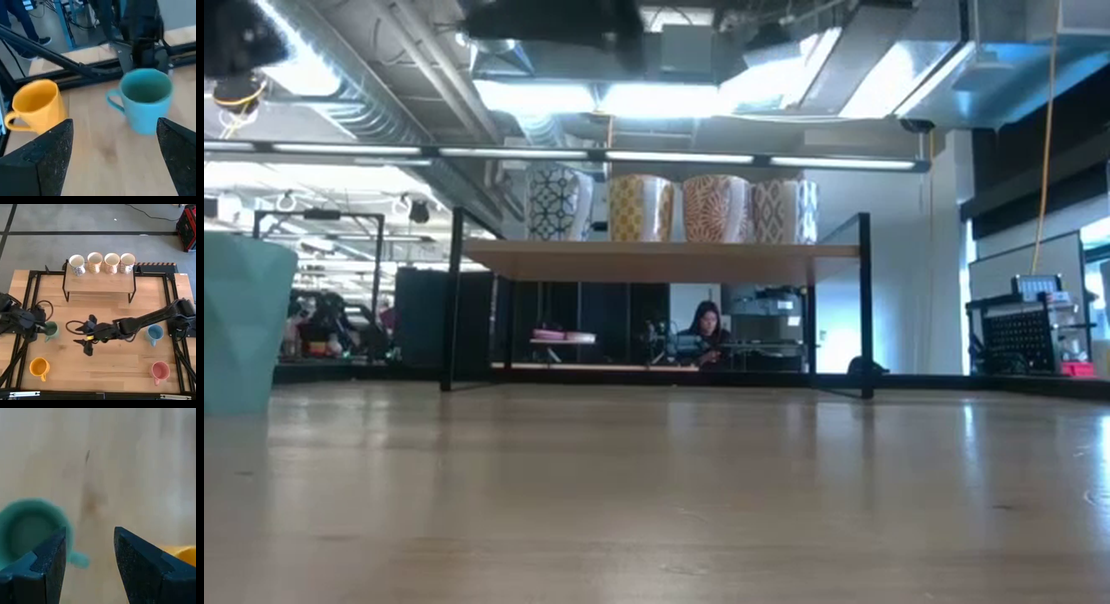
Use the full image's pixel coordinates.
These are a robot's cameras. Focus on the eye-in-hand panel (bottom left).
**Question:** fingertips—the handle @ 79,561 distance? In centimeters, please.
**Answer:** 20.5

